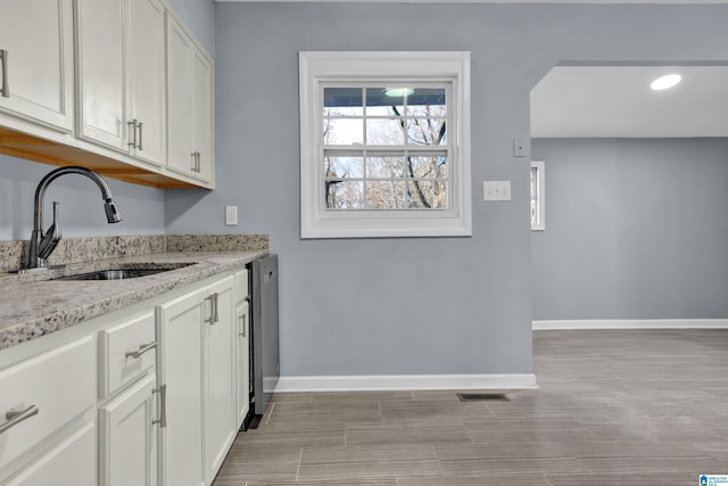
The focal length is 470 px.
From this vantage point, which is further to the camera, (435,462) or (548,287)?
(548,287)

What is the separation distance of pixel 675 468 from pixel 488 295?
1278 mm

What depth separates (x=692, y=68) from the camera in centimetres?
385

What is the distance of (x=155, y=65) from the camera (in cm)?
200

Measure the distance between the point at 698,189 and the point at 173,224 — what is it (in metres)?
4.98

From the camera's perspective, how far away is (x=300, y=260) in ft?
9.54

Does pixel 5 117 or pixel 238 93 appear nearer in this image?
pixel 5 117

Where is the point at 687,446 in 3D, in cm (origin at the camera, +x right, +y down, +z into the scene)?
(145, 91, 208)

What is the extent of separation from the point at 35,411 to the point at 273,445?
161cm

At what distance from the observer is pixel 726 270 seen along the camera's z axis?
4746 millimetres

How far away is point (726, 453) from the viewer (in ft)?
6.60

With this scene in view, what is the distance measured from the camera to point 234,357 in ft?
6.55

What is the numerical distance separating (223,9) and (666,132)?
4.27 m

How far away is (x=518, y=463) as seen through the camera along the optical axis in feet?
6.39

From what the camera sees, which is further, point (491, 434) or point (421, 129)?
point (421, 129)

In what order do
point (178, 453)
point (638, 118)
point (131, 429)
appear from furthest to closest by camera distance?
point (638, 118)
point (178, 453)
point (131, 429)

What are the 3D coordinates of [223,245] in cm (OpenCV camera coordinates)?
(-87, 1, 289)

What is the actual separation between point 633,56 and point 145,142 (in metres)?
2.88

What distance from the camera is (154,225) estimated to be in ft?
9.05

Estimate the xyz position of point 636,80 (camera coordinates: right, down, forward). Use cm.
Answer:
(232, -139, 397)

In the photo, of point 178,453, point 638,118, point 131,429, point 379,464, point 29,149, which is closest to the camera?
point 131,429

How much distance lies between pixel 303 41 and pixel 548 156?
9.70 feet

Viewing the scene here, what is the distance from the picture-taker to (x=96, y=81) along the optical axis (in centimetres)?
152
